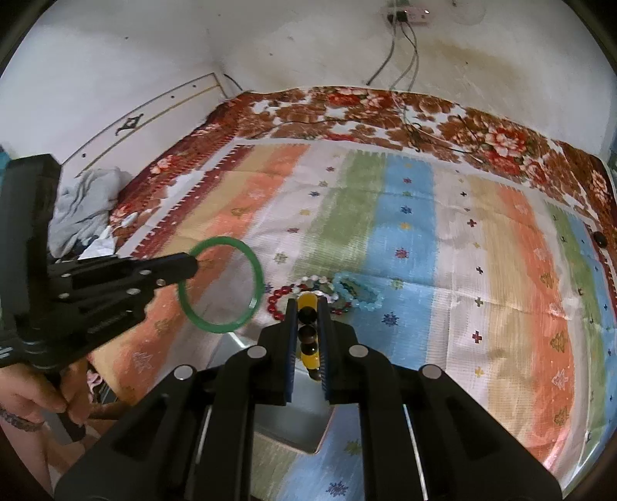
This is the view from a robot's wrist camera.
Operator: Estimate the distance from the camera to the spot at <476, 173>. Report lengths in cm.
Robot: 51.0 cm
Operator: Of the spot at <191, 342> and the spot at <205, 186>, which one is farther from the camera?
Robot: the spot at <205, 186>
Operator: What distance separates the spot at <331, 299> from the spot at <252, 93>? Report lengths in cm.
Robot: 115.3 cm
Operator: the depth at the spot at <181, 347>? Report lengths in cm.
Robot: 29.0 cm
